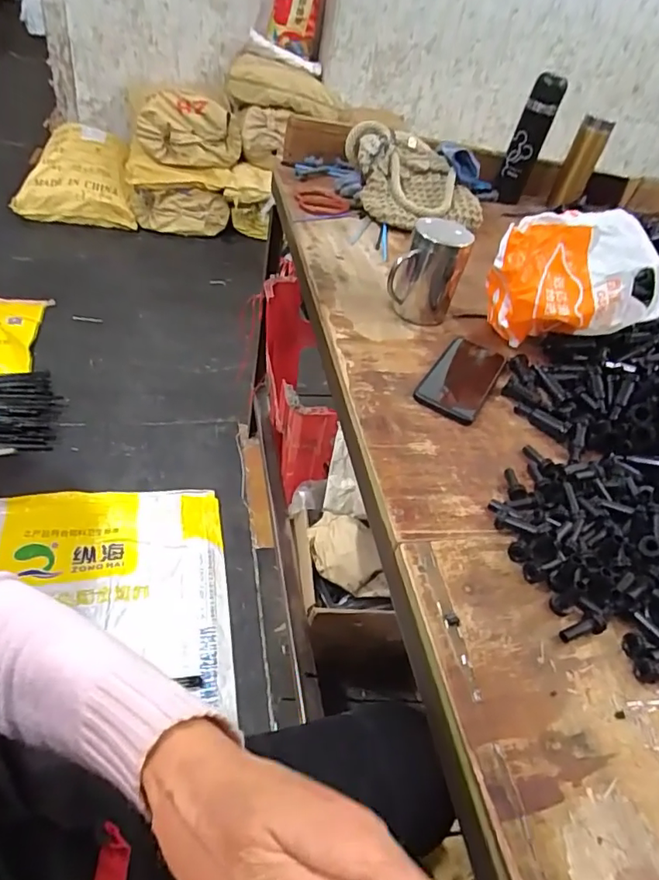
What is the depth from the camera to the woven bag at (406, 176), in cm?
95.5
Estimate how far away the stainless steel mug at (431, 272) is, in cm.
71.1
